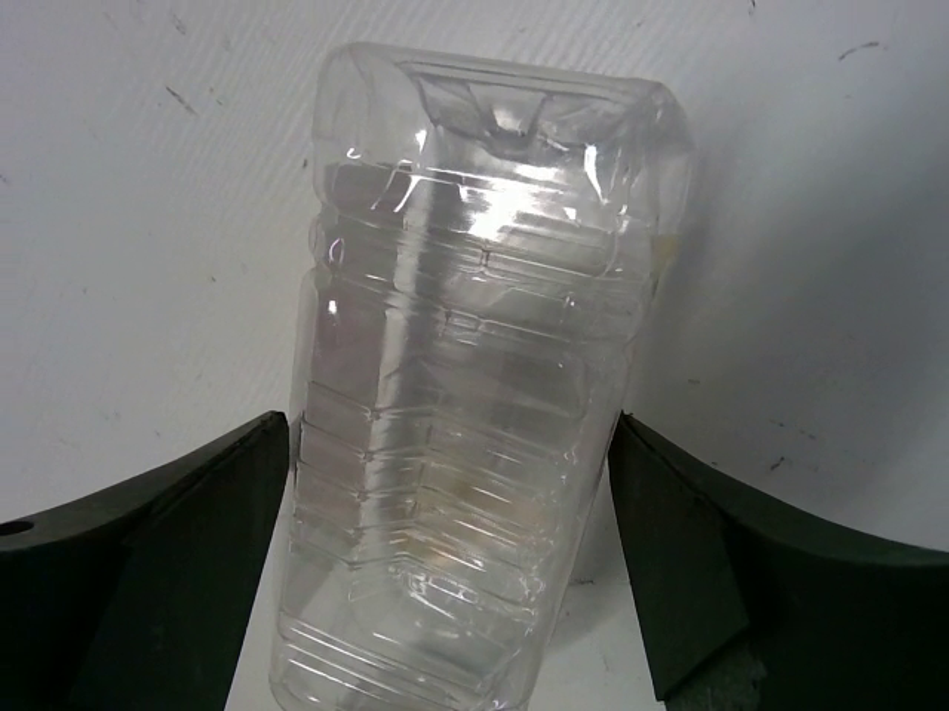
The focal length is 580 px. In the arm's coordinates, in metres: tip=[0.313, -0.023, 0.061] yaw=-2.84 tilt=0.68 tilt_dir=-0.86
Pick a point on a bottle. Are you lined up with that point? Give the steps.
Bottle: at (501, 200)
Spot straight below the gripper: (482, 396)
Gap right in the image ≈ 0.004 m
Gap up in the image ≈ 0.056 m
Image right, in the arm's axes = (cos(yaw), sin(yaw)) = (cos(-2.84), sin(-2.84)) = (-0.955, -0.297)
Image up, in the arm's axes = (-sin(yaw), cos(yaw)) = (0.297, -0.955)
Move = gap right × image right + gap up × image up = 0.004 × (-0.955, -0.297) + 0.056 × (0.297, -0.955) = (0.013, -0.055) m
New position = tip + move = (0.313, -0.023) + (0.013, -0.055) = (0.326, -0.078) m
Distance to move = √(0.013² + (-0.055)²) = 0.057 m
Lined up (within 0.02 m)? 0.057 ≥ 0.02, so no
